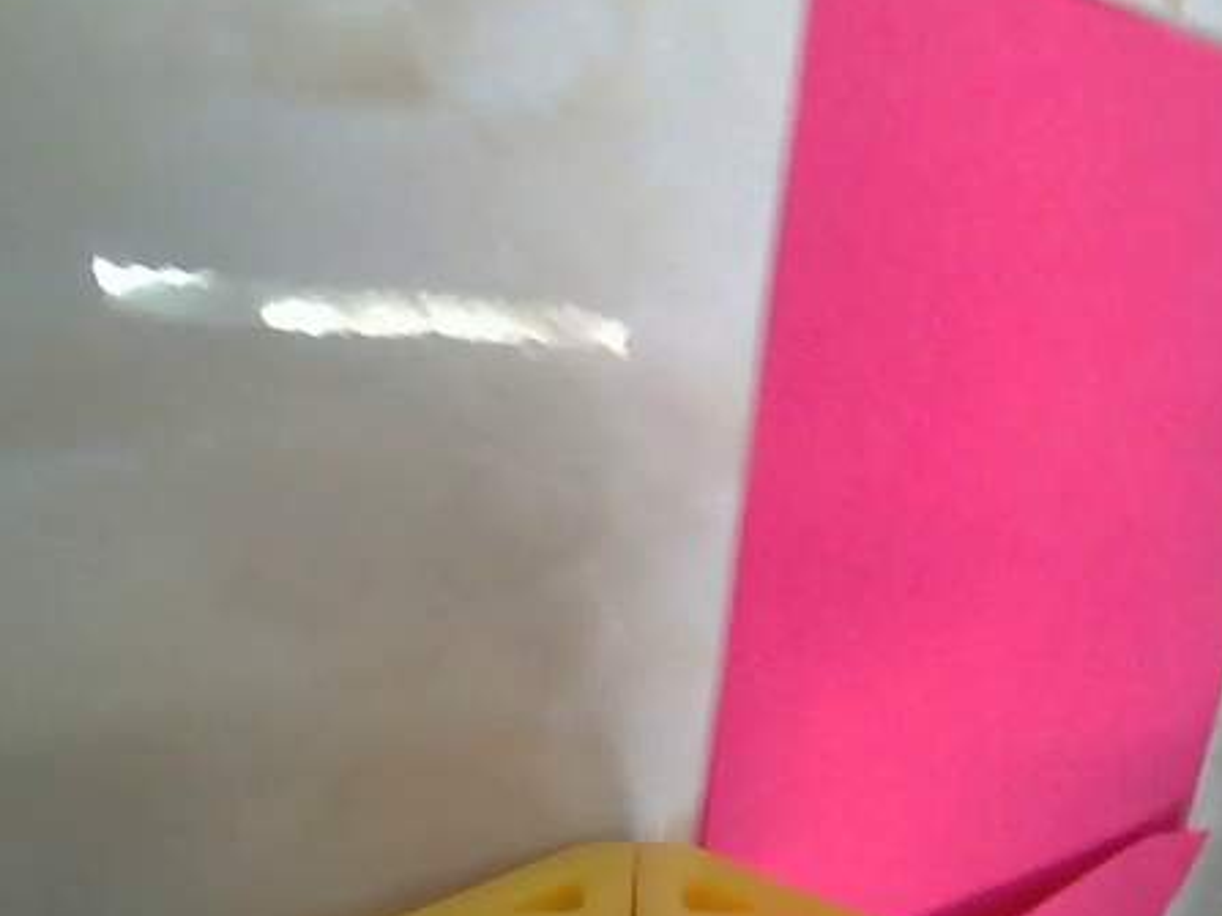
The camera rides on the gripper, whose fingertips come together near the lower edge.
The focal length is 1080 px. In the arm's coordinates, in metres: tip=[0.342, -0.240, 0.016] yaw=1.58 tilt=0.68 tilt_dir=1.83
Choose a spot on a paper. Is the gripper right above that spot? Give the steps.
Paper: at (1026, 411)
Going straight down, the gripper lands at: (630, 888)
Error right in the picture ≈ 0.049 m
Error up in the picture ≈ 0.037 m
Picture right, in the arm's axes = (cos(yaw), sin(yaw)) = (cos(1.58), sin(1.58)) = (-0.009, 1.000)
Picture up, in the arm's axes = (-sin(yaw), cos(yaw)) = (-1.000, -0.009)
Move = error right × picture right + error up × picture up = 0.049 × (-0.009, 1.000) + 0.037 × (-1.000, -0.009) = (-0.037, 0.049) m
Goal = tip + move = (0.342, -0.240) + (-0.037, 0.049) = (0.305, -0.191) m
Length of the move = √((-0.037)² + 0.049²) = 0.061 m
Lined up (within 0.02 m)? 0.061 ≥ 0.02, so no
